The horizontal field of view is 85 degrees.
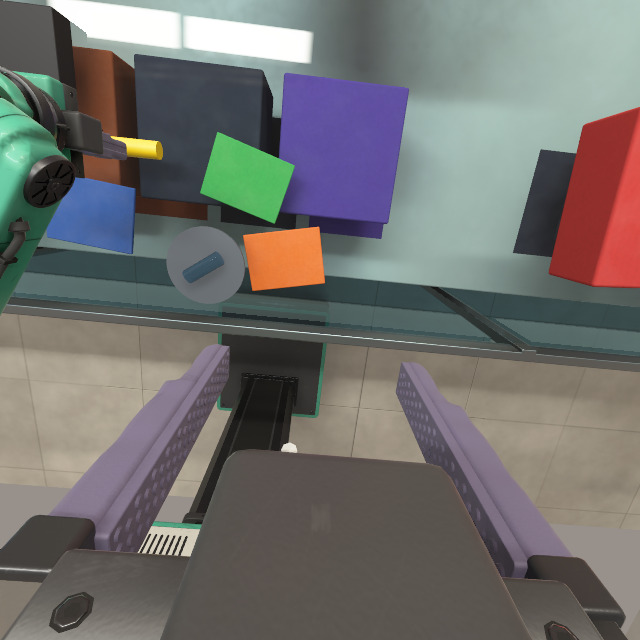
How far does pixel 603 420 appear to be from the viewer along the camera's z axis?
166.2 cm

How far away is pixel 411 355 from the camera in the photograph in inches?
60.94

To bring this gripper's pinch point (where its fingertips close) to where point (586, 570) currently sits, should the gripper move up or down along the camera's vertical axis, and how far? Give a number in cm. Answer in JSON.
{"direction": "down", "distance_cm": 2.6}

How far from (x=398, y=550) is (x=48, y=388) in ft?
6.569

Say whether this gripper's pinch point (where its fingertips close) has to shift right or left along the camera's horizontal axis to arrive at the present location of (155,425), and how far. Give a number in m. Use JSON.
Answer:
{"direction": "left", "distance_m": 0.045}

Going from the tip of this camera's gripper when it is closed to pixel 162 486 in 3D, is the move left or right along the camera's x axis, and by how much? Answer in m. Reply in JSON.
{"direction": "left", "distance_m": 0.039}

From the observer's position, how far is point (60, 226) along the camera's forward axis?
53.3cm

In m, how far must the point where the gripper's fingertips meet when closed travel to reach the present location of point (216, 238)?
0.417

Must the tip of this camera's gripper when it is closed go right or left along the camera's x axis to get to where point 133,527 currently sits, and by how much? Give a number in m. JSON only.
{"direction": "left", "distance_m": 0.039}

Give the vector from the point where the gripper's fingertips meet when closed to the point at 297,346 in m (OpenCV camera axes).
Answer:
(-0.080, 0.073, 1.102)

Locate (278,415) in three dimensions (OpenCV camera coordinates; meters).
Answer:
(-0.128, 0.296, 1.075)

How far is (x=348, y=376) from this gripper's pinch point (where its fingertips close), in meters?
1.435

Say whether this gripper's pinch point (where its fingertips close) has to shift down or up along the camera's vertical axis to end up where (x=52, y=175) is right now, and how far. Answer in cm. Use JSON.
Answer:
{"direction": "up", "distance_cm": 12.3}

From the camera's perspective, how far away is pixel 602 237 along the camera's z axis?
461 millimetres

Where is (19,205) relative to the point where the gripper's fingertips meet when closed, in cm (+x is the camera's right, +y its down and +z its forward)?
(-19.9, -10.1, 6.6)

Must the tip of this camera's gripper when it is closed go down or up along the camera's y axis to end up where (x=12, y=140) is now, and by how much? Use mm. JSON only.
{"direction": "up", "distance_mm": 136}

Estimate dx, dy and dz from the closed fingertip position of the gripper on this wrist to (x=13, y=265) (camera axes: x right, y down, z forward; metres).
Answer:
(-0.234, -0.066, 0.101)

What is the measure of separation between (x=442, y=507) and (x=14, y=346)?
6.559 ft

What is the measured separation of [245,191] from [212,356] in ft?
1.428

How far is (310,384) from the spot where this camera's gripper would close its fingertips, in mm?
1170
